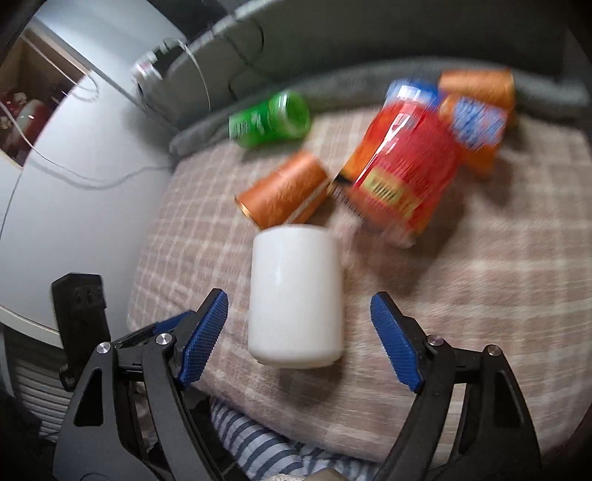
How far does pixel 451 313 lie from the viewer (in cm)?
13.6

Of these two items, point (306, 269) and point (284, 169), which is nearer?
point (306, 269)

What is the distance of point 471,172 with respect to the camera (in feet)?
0.548

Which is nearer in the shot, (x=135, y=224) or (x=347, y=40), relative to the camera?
(x=347, y=40)

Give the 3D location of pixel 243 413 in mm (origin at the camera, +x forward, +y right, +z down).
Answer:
(182, -57, 191)

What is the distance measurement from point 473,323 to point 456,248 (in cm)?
6.4

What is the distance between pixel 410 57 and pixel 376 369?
13.89 inches

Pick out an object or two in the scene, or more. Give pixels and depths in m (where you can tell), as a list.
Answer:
- white cup (295, 295): 0.142 m
- checked blanket (499, 295)

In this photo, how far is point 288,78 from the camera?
307 millimetres

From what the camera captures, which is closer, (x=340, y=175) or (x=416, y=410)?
(x=416, y=410)

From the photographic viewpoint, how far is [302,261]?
14.9 cm

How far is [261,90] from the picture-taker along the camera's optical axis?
1.102 ft

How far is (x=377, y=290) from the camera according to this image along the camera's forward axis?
0.175 m

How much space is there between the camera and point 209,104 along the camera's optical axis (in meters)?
0.396

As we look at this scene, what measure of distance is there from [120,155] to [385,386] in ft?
2.156

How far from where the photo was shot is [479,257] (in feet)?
0.459

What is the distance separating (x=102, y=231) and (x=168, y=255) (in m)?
0.246

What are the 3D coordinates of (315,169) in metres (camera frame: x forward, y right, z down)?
(0.203, 0.016, -0.059)
